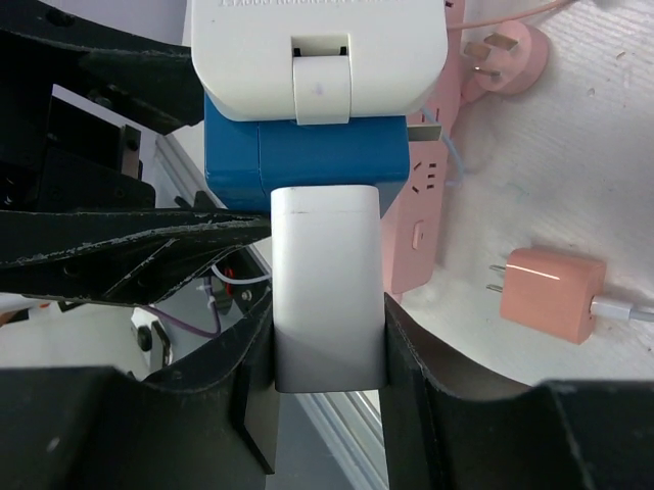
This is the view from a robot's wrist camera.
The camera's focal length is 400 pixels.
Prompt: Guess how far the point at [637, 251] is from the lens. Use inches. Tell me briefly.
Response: The z-distance from the camera to the point at [637, 251] is 7.7 in.

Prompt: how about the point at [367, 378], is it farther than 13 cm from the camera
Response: No

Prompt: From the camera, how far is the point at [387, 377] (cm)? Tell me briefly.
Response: Relative to the camera, the point at [387, 377] sits at a depth of 11.0 cm.

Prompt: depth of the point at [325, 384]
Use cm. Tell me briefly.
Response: In this image, the depth of the point at [325, 384] is roughly 10.4 cm.

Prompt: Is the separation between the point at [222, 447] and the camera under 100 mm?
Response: Yes

